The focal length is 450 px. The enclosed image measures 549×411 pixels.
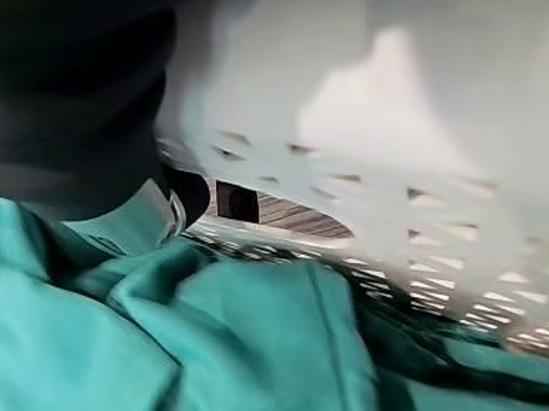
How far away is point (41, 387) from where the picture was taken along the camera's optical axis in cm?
15.0

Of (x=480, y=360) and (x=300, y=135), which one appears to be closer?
(x=300, y=135)

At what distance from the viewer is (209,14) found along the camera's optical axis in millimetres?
66

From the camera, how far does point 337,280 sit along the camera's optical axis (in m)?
0.14

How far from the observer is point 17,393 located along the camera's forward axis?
151 mm

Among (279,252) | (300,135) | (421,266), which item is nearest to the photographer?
(300,135)

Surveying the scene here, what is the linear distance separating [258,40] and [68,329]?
0.13 meters

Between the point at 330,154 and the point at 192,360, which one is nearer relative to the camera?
the point at 330,154

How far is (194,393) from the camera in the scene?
13.7 centimetres

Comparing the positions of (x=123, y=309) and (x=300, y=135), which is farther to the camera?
(x=123, y=309)

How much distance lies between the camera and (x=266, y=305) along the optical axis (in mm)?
137

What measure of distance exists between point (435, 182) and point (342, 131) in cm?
1.5

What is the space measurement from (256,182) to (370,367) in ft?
0.24

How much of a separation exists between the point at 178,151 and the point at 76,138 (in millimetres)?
34

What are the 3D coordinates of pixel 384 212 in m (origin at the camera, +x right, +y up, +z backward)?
(0.020, -0.001, -0.084)

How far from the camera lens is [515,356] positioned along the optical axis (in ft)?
0.50

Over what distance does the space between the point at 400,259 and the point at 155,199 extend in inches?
2.31

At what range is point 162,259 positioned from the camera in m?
0.16

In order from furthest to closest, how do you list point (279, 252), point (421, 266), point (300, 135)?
1. point (279, 252)
2. point (421, 266)
3. point (300, 135)

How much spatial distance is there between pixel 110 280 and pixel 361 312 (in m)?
0.09

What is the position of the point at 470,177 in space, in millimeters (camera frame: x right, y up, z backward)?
(26, 4, -61)

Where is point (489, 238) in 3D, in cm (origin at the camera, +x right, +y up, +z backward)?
(3.7, -0.6, -7.9)

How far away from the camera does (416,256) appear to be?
0.334ft
